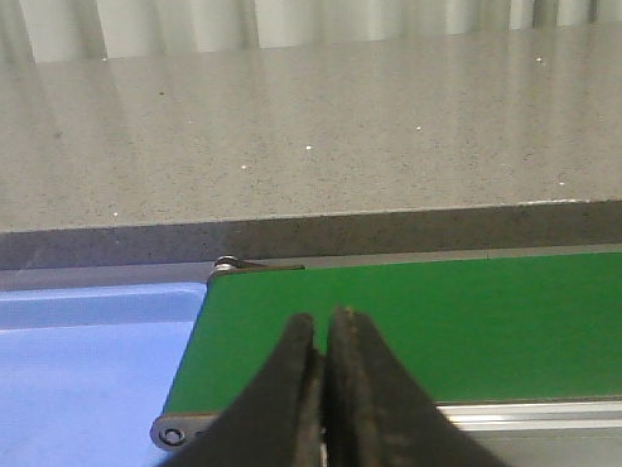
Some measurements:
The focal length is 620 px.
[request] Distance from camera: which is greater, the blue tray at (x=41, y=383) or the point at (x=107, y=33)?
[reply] the point at (x=107, y=33)
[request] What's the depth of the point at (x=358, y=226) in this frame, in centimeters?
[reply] roughly 52.9 cm
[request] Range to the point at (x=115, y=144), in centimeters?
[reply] roughly 73.4 cm
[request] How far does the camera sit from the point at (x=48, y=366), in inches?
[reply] roughly 21.1 in
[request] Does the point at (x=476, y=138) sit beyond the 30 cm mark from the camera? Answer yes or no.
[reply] yes
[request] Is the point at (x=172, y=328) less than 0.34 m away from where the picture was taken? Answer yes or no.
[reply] no
